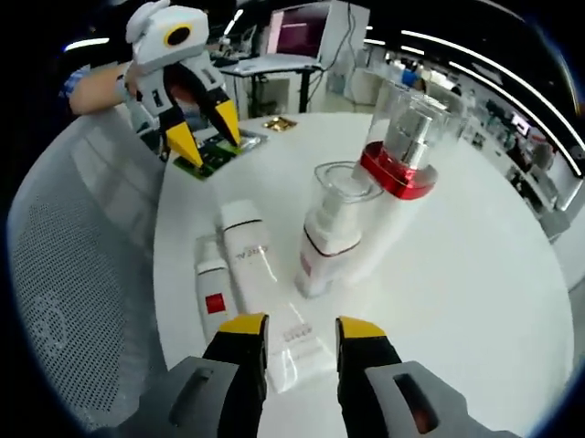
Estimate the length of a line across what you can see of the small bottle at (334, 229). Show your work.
Real size ~ 3.2 cm
Edges: (305, 224), (360, 235)
Apparent size = sqrt((360 - 305)**2 + (235 - 224)**2) = 56 px
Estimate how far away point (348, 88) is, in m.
2.762
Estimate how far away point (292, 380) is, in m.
0.118
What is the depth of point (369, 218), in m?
0.100
